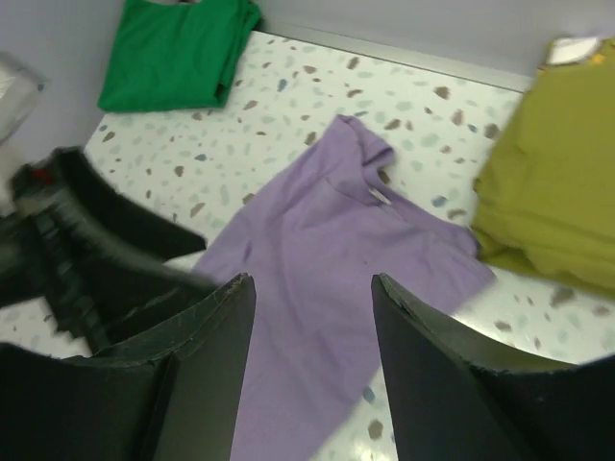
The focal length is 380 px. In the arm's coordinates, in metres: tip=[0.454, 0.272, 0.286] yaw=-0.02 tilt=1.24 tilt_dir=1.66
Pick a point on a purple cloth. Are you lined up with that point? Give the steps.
Purple cloth: pixel (312, 237)
Going straight down, the gripper lands at: (393, 337)
Gap right in the picture ~ -0.086 m
Gap up in the picture ~ 0.117 m
Picture right, in the arm's axes = (cos(yaw), sin(yaw)) = (cos(-0.02), sin(-0.02)) = (1.000, -0.020)
Picture up, in the arm's axes = (-sin(yaw), cos(yaw)) = (0.020, 1.000)
Move = gap right * picture right + gap up * picture up = -0.086 * (1.000, -0.020) + 0.117 * (0.020, 1.000) = (-0.084, 0.119) m
New position = tip + move = (0.454, 0.272) + (-0.084, 0.119) = (0.370, 0.391) m
Distance to move = sqrt((-0.084)**2 + 0.119**2) = 0.146 m
Lined up (within 0.02 m)? 0.146 >= 0.02, so no
